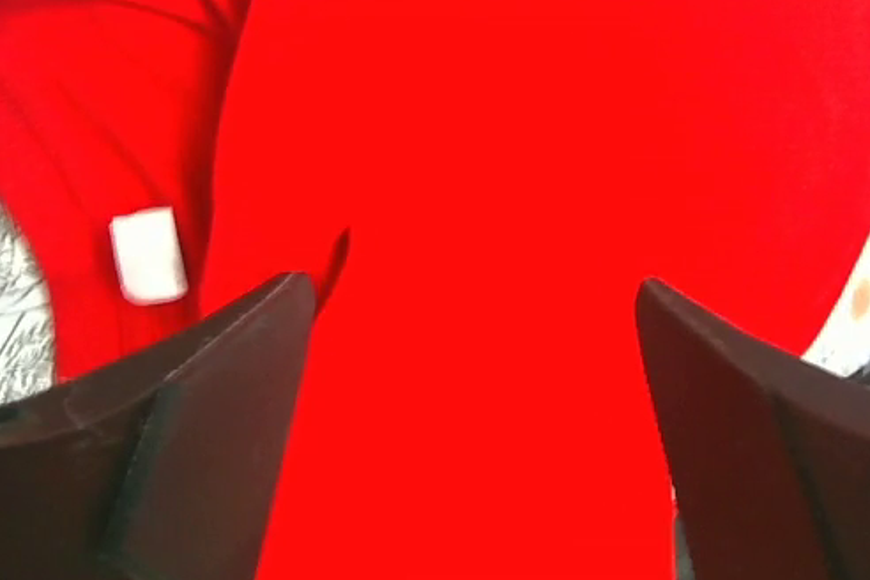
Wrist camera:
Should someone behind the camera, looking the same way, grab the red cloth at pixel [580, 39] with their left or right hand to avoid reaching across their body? right
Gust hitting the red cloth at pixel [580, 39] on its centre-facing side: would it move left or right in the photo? right
